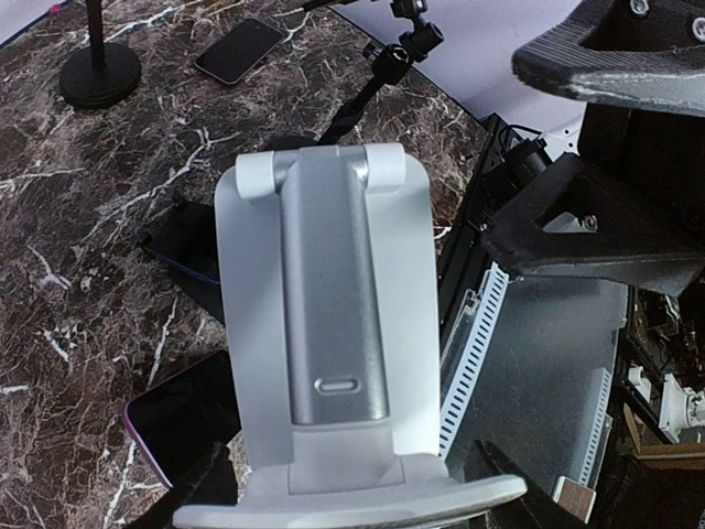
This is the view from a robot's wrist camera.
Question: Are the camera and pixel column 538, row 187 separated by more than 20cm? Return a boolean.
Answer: False

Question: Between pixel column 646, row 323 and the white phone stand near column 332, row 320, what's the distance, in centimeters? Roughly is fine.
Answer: Approx. 333cm

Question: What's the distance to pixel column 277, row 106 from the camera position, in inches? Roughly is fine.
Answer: Approx. 19in

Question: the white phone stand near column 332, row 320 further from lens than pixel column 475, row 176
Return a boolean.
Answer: False

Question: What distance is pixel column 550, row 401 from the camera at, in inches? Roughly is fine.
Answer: Approx. 21in

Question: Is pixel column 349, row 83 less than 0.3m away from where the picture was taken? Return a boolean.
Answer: False

